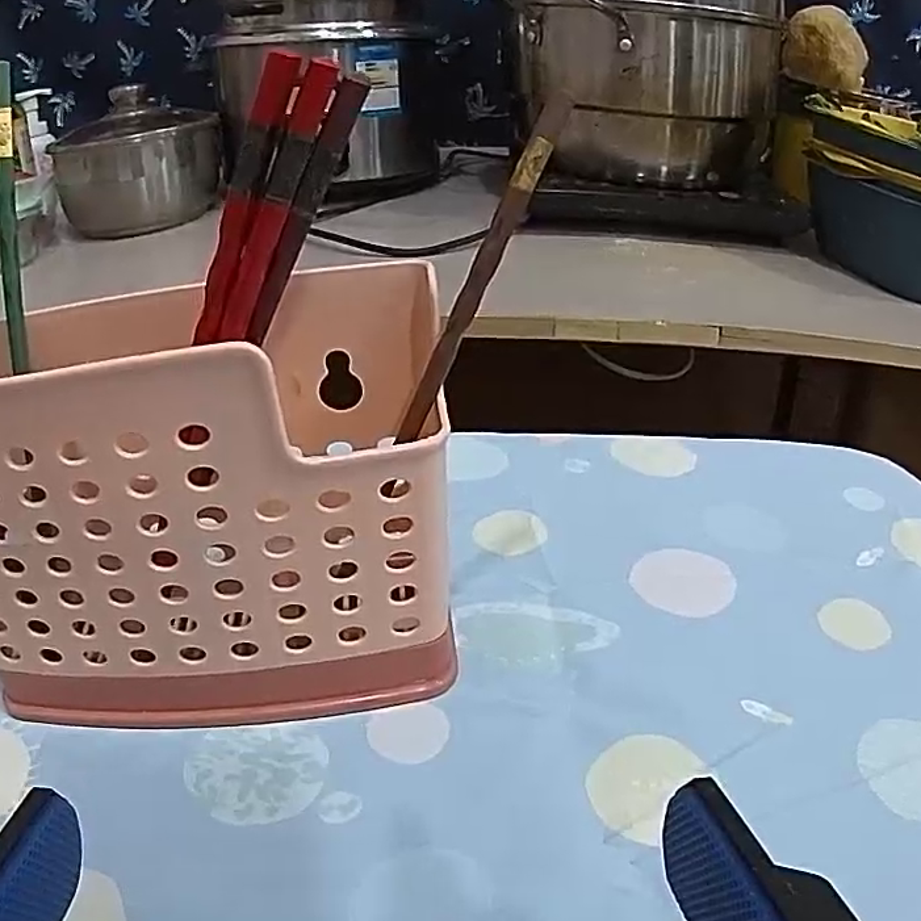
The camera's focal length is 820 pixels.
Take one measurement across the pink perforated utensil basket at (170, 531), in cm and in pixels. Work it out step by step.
Physical size ≈ 15.8 cm
Edge pixels: (149, 293), (202, 722)
Size in pixels = √((202 − 149)² + (722 − 293)²) = 432 px
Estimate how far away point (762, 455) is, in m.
0.422
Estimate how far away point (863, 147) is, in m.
0.515
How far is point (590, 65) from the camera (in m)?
0.579
